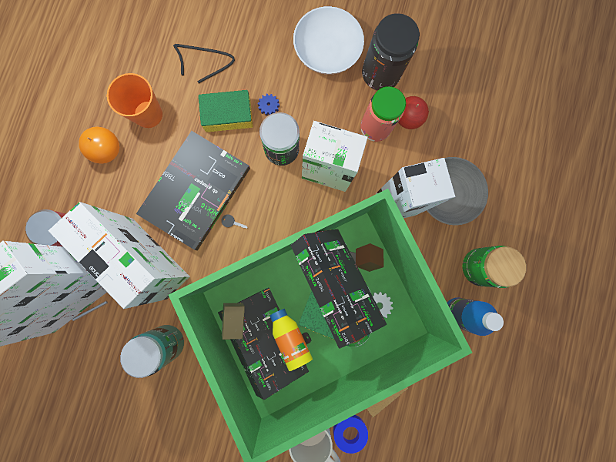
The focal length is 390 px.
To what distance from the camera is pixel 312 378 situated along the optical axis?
2.562 feet

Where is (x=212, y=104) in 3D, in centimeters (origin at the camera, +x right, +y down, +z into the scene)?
(-19.4, -25.8, 79.3)

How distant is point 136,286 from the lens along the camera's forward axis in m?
0.596

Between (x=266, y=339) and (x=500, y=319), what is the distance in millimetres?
409

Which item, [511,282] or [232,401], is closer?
[232,401]

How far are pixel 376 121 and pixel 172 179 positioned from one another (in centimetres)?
42.3

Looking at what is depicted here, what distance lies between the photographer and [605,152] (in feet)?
2.789

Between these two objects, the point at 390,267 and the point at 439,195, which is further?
the point at 390,267

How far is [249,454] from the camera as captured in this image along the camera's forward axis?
60.6cm

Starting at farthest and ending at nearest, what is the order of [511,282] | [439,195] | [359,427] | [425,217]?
[425,217]
[359,427]
[511,282]
[439,195]

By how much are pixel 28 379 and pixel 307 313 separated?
0.579 metres

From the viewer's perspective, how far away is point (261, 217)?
0.814m

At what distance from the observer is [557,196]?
32.94 inches

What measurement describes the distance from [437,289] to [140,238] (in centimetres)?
53.8

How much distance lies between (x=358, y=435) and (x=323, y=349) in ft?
0.578

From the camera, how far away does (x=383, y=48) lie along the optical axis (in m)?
0.708

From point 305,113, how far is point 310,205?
20.2 cm

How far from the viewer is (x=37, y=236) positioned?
2.218ft

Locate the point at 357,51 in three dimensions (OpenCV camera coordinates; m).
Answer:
(0.106, -0.384, 0.832)

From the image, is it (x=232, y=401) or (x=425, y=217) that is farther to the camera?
(x=425, y=217)

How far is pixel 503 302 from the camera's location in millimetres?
811

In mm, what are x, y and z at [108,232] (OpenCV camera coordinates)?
(-309, 3, 602)

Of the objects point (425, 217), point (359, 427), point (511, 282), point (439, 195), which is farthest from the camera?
point (425, 217)
